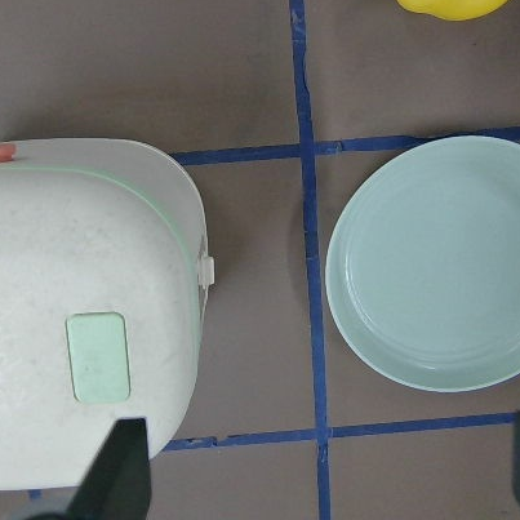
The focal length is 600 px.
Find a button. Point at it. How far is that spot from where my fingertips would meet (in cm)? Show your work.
Where the fingertips would meet: at (328, 430), depth ≈ 16.0 cm
Button: at (101, 355), depth ≈ 27.3 cm
Ahead = object depth - fingertip depth = 27.3 - 16.0 = 11.3 cm
Right of the fingertips ≈ -9.6 cm
Down from the fingertips ≈ 0.8 cm
Total distance = sqrt(ahead^2 + right^2 + down^2) = sqrt(11.3^2 + (-9.6)^2 + 0.8^2) = 14.8 cm
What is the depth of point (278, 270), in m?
0.46
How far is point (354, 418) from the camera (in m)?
0.50
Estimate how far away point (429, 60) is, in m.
0.43
